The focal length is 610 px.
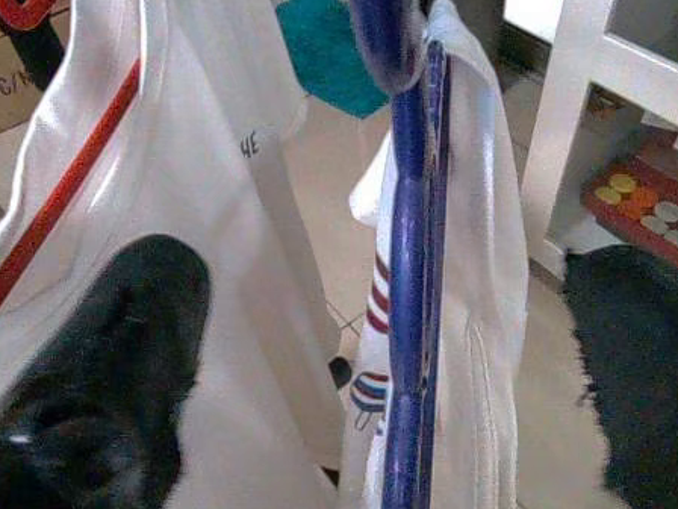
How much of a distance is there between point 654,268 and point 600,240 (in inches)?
36.93

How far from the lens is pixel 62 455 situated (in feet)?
0.205

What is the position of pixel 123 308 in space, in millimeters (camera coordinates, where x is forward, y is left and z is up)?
(78, 27, -7)

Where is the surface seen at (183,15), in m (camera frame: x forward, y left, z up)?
(0.282, 0.073, 0.112)

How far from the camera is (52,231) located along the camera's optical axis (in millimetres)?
232

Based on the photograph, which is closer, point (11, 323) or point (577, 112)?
point (11, 323)

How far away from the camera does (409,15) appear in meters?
0.063

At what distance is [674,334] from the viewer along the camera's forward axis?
75 mm

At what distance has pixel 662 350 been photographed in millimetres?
76

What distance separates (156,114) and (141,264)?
7.77 inches

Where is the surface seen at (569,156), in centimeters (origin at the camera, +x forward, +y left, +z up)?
(79.9, -30.7, 13.0)

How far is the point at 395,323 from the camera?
0.107 metres

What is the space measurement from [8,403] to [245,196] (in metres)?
0.268

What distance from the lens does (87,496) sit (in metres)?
0.063

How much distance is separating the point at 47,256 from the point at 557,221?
816mm

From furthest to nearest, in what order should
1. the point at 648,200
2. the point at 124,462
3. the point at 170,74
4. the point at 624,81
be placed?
the point at 648,200
the point at 624,81
the point at 170,74
the point at 124,462

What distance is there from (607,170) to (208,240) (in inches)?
31.65

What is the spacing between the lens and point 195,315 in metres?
0.091

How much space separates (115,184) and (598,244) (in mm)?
852

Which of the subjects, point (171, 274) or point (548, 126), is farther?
point (548, 126)

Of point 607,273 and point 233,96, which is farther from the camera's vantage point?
point 233,96

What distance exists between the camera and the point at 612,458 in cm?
8.6

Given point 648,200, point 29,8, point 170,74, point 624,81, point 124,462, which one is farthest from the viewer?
point 648,200
